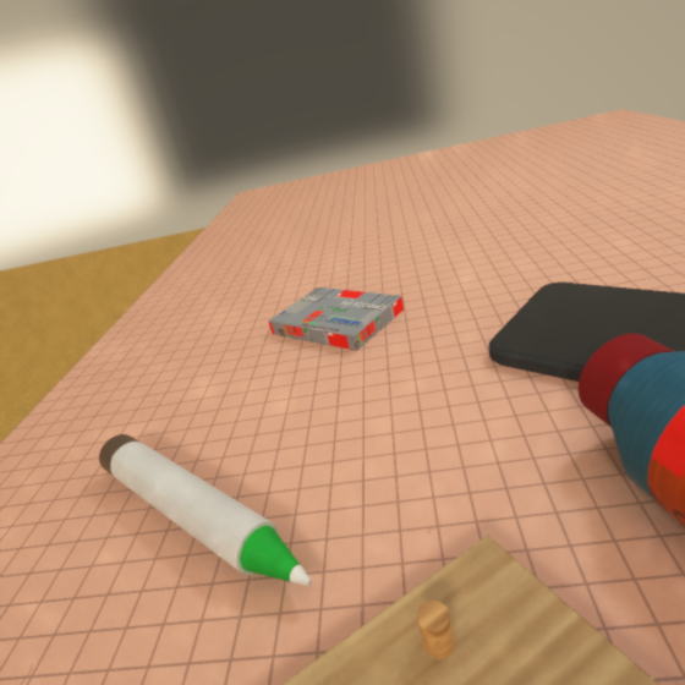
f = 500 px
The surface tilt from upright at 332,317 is 90°.
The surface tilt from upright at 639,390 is 37°.
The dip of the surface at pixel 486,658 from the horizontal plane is 0°.
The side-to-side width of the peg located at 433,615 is 0.7 cm.
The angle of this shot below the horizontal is 28°.
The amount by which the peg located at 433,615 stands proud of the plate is 1.0 cm.
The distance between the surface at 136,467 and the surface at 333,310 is 14.1 cm.
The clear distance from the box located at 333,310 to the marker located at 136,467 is 10.6 cm.
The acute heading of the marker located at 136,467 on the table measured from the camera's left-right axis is 40°.
